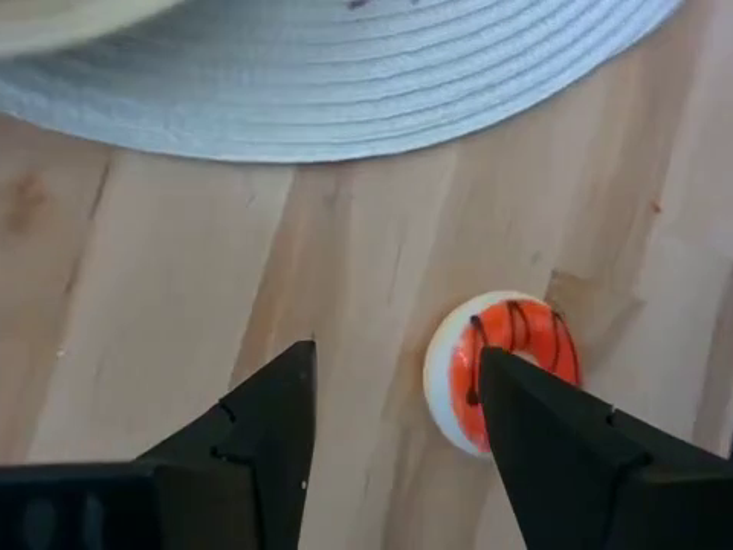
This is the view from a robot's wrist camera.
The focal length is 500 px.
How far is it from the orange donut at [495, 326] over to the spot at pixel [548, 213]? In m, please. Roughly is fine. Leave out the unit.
0.05
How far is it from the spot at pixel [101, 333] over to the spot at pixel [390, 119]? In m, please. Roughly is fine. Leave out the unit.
0.10
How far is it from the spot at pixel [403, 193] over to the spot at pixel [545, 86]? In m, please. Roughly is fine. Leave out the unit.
0.06
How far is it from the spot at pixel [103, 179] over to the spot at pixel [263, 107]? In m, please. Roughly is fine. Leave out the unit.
0.05
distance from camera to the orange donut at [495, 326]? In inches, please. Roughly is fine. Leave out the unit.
6
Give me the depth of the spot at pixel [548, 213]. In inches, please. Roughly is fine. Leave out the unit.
7
